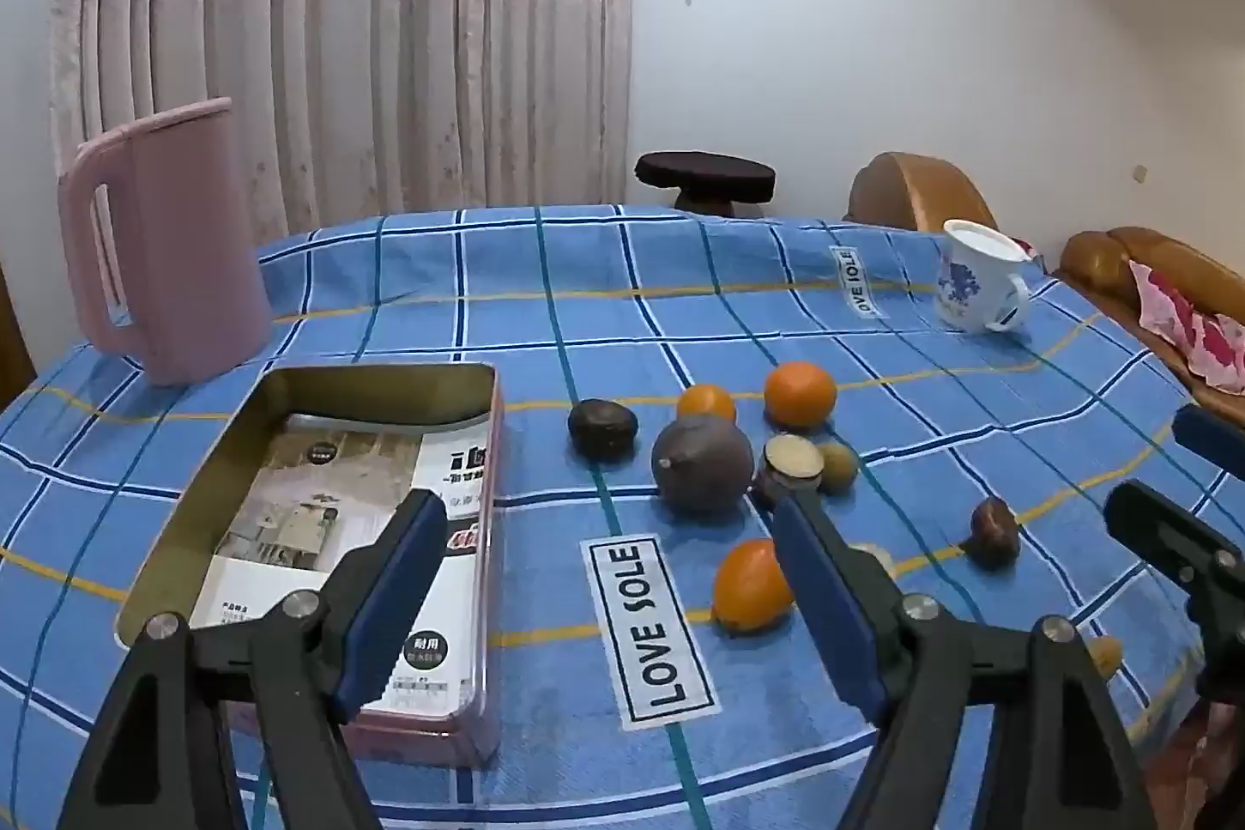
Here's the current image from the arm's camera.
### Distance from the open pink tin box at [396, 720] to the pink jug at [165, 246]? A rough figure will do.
approx 365 mm

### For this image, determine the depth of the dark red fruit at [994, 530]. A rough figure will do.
The dark red fruit at [994, 530] sits about 204 mm away.

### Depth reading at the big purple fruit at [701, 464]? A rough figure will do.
The camera is 235 mm from the big purple fruit at [701, 464].

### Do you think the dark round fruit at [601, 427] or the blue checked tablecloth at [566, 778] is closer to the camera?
The blue checked tablecloth is closest.

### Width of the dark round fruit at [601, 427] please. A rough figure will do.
About 38 mm, judging by the image.

